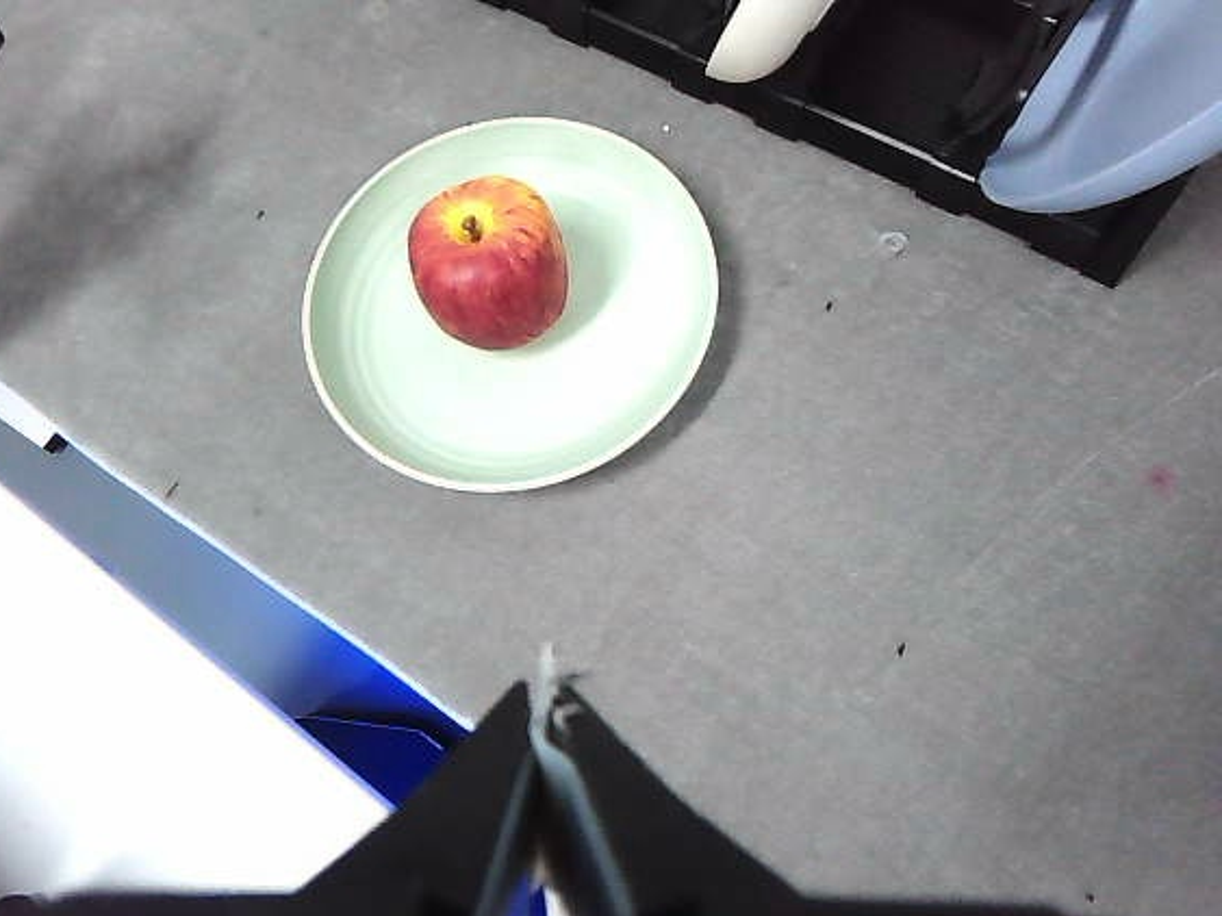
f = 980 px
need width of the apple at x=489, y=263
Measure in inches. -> 2.6 inches
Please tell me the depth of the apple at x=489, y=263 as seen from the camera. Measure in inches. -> 16.4 inches
